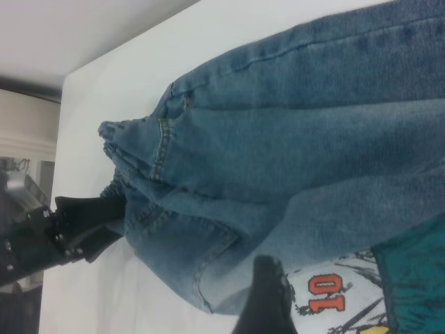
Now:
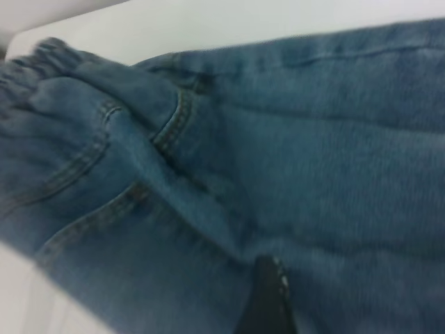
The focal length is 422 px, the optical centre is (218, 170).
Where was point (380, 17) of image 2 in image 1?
[290, 22]
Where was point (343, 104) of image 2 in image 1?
[270, 95]
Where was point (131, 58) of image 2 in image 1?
[143, 81]
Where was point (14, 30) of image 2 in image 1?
[64, 73]
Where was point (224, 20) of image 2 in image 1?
[198, 40]
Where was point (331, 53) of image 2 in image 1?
[258, 57]
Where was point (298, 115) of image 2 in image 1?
[244, 108]
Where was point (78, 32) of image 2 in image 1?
[107, 66]
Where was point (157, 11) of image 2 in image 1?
[156, 40]
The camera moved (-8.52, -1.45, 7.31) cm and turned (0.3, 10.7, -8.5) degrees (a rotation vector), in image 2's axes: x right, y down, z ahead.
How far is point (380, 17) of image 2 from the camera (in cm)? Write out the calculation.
Match in image 1: (290, 22)
Lens distortion: small
Without the rotation = (290, 22) rotated by (-0.3, -10.7, 8.5) degrees = (231, 33)
Disparity in x = 231 - 380 = -149 px
Pixels from centre = 231 - 218 = 13 px
Depth = (focal length · move right - pixels from centre · move ahead) / disparity = (422 · (-8.52) - 13 · 7.31) / (-149) = (-3595.44 - 95.03) / (-149) = -3690.47 / (-149) = 24.8 cm
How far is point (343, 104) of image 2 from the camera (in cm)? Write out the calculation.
Match in image 1: (270, 95)
Lens distortion: small
Without the rotation = (270, 95) rotated by (-0.3, -10.7, 8.5) degrees = (201, 100)
Disparity in x = 201 - 343 = -142 px
Pixels from centre = 201 - 218 = -17 px
Depth = (focal length · move right - pixels from centre · move ahead) / disparity = (422 · (-8.52) - (-17) · 7.31) / (-142) = (-3595.44 - (-124.27)) / (-142) = -3471.17 / (-142) = 24.4 cm
